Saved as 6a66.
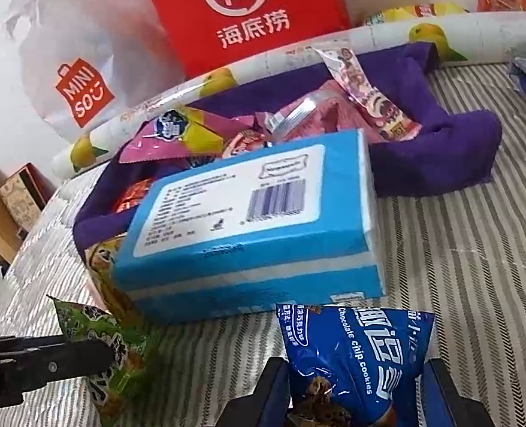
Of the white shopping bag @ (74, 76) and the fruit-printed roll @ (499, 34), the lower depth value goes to the fruit-printed roll.
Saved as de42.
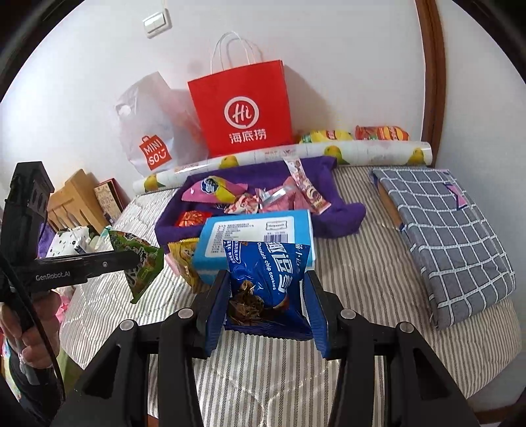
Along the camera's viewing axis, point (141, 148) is 47.4 centimeters out.
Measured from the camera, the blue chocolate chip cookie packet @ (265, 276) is 10.7 centimeters away.
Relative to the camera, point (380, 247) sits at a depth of 27.7 centimeters.
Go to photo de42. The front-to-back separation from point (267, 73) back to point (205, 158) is 18.7 centimeters.
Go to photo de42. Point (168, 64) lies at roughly 40.8 centimeters from the camera.
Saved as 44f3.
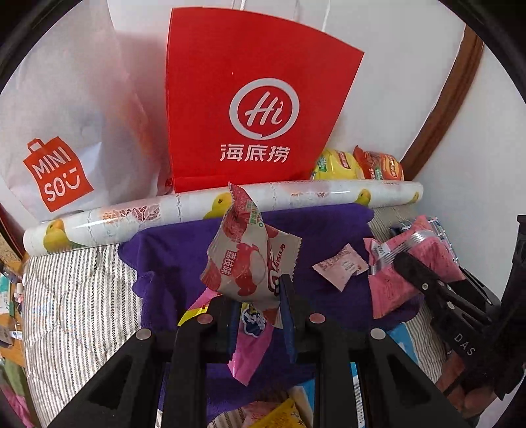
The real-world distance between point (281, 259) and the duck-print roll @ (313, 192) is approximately 17.6 centimeters.
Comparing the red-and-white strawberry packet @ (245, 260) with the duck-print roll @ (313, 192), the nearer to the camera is the red-and-white strawberry packet.
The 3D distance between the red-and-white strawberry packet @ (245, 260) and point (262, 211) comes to 18.3 centimeters.
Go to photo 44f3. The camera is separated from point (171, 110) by 17.5 centimeters.
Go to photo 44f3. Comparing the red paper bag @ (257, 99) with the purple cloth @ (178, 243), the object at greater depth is the purple cloth.
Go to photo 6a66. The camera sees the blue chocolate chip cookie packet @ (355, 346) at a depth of 10.2 centimeters.
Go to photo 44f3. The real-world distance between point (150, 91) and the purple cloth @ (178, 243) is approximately 23.0 centimeters.
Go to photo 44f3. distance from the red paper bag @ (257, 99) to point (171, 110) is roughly 9.4 centimeters
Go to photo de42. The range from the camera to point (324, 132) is 50.5 centimeters.
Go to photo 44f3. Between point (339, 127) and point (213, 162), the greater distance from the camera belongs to point (339, 127).
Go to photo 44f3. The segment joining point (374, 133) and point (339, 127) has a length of 13.4 centimeters.
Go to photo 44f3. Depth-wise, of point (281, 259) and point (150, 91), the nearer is point (281, 259).
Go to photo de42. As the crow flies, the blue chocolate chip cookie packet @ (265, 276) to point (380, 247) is 24.6 centimeters.
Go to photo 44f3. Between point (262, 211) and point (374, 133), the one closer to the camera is point (262, 211).
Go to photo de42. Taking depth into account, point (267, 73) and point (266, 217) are 33.7 centimeters apart.
